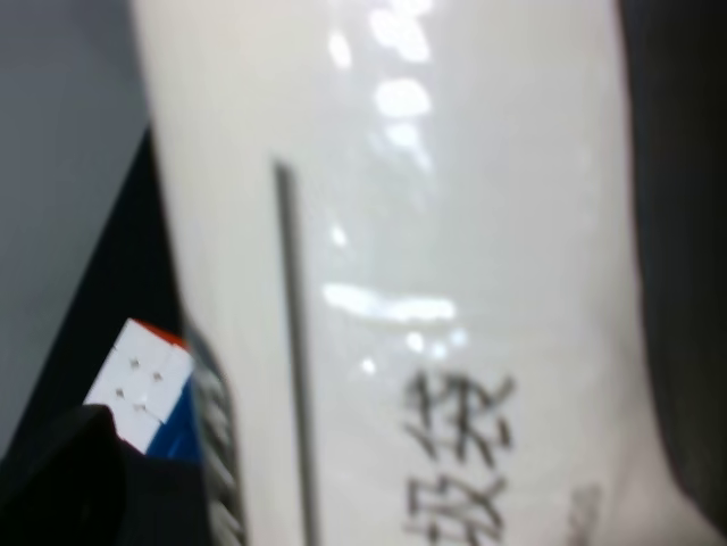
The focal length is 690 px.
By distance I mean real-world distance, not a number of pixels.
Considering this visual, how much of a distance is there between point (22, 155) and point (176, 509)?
271mm

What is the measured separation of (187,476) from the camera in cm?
42.4

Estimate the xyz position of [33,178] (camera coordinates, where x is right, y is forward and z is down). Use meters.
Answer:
(-0.236, 0.501, -0.065)

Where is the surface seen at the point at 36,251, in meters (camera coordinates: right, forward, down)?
(-0.237, 0.509, -0.012)

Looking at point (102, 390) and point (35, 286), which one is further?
point (35, 286)

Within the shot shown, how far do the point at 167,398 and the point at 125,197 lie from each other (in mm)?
207

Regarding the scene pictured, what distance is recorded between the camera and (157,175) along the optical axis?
0.516 metres

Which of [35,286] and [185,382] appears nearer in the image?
[185,382]

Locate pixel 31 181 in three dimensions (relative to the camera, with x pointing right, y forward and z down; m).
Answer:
(-0.237, 0.500, -0.063)

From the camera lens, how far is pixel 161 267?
48.7 cm

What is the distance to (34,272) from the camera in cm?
51.1

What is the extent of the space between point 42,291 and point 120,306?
2.68 inches

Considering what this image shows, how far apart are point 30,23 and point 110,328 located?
221 mm

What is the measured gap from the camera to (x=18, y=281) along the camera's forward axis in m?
0.511

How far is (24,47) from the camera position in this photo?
0.491 m

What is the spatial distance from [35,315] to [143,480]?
0.162m

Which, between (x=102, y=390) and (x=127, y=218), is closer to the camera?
(x=102, y=390)

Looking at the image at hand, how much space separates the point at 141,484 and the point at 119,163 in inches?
9.39

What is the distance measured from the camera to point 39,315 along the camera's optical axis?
512mm

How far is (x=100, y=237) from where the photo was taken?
52.0 cm

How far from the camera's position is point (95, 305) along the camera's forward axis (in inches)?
19.73
